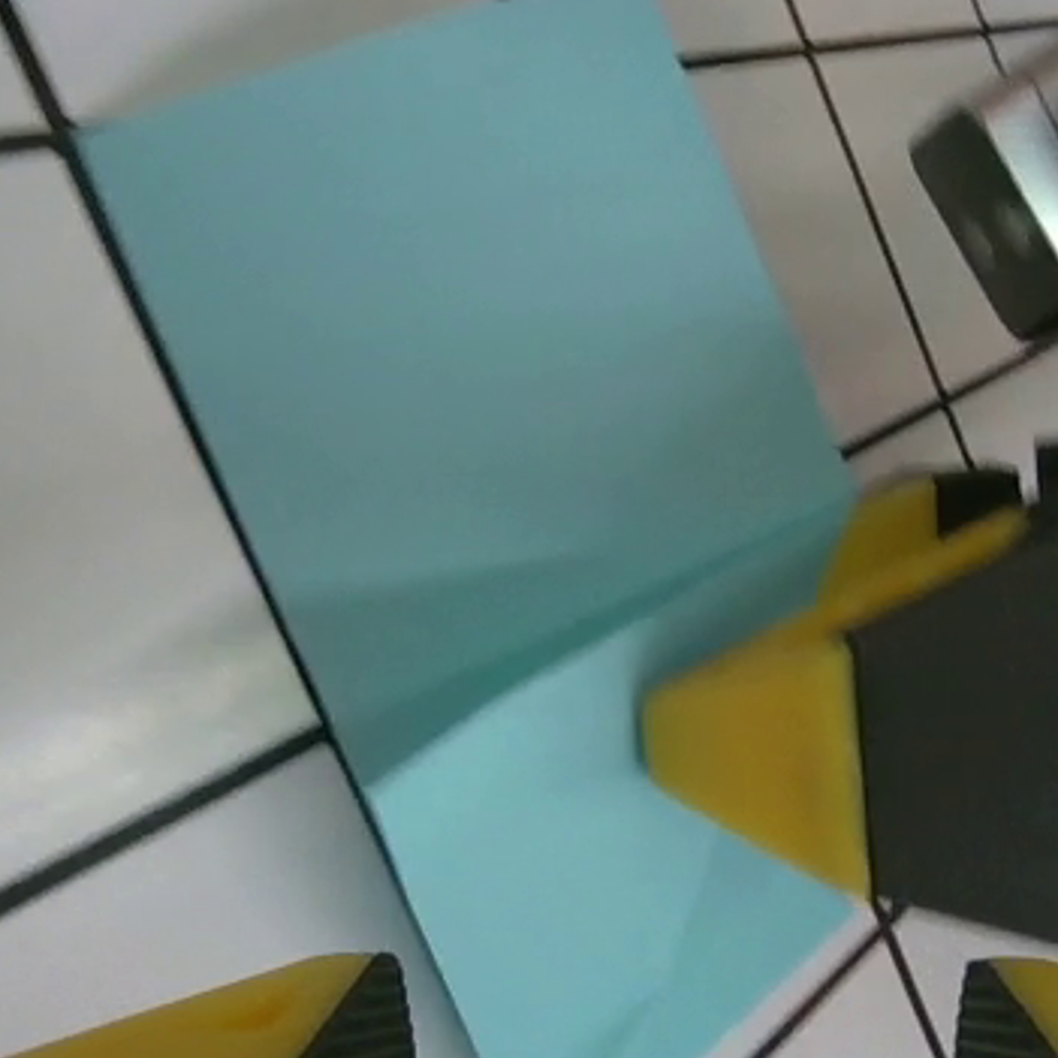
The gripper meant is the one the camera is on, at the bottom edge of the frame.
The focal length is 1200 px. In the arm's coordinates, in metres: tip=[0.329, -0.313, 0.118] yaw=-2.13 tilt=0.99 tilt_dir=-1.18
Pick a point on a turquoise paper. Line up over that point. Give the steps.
Turquoise paper: at (447, 266)
Where the gripper would land: (183, 972)
Gap right in the picture ≈ 0.031 m
Gap up in the picture ≈ 0.123 m
Picture right, in the arm's axes = (cos(yaw), sin(yaw)) = (cos(-2.13), sin(-2.13)) = (-0.531, -0.848)
Picture up, in the arm's axes = (-sin(yaw), cos(yaw)) = (0.848, -0.531)
Move = gap right · picture right + gap up · picture up = 0.031 · (-0.531, -0.848) + 0.123 · (0.848, -0.531) = (0.088, -0.092) m
Goal = tip + move = (0.329, -0.313) + (0.088, -0.092) = (0.417, -0.405) m
Distance to move = √(0.088² + (-0.092)²) = 0.127 m
Lined up before moving (within 0.02 m)? 0.127 ≥ 0.02, so no
